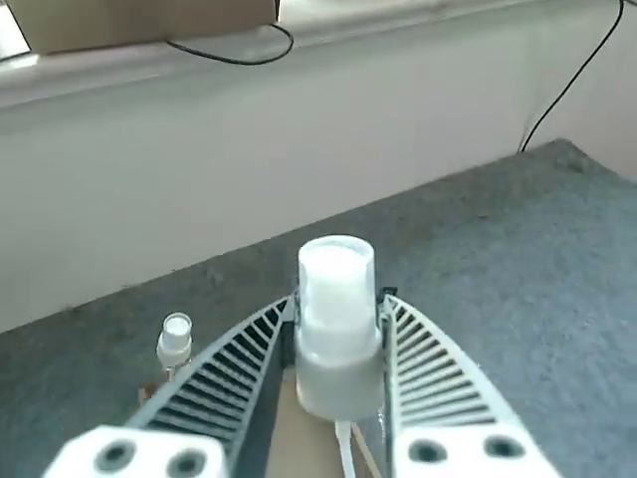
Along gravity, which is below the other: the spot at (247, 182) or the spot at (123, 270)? the spot at (123, 270)
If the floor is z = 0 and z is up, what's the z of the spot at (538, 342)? 0.0 cm
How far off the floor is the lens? 38.5 cm
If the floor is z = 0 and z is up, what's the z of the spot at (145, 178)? 13.2 cm
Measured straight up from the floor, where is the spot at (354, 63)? 19.7 cm
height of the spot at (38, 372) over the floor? 0.0 cm
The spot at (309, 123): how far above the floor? 14.3 cm
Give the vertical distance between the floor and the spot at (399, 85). 15.9 cm
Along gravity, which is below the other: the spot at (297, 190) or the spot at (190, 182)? the spot at (297, 190)
